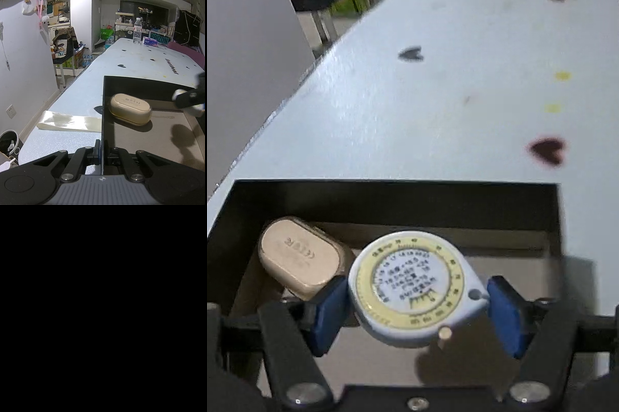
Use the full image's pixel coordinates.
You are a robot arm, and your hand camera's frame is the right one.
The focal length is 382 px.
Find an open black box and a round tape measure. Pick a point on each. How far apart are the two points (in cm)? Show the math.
Open black box: at (398, 193), depth: about 20.7 cm
Round tape measure: at (416, 287), depth: about 12.7 cm
Difference in the image plane: about 3.3 cm
Depth difference = 20.7 - 12.7 = 8.0 cm
Total distance = sqrt(difference in the image plane^2 + depth difference^2) = sqrt(3.3^2 + 8.0^2) = 8.7 cm
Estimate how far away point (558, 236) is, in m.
0.167
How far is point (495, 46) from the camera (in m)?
0.381
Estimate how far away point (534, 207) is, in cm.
19.7
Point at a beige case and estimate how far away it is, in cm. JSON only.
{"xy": [301, 262], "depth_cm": 21.1}
